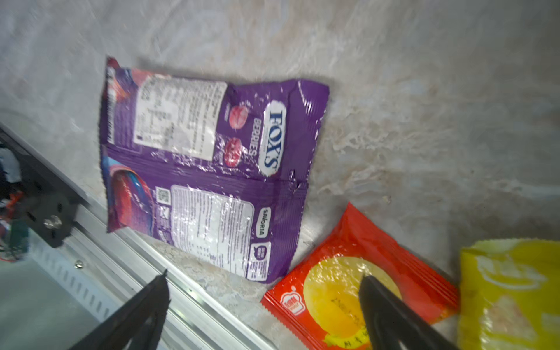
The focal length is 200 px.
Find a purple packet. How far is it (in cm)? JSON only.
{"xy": [208, 147], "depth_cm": 12.8}
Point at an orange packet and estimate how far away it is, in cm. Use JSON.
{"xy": [313, 302], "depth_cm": 14.0}
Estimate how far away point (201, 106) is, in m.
0.125
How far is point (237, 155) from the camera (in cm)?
12.5
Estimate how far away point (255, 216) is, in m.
0.130
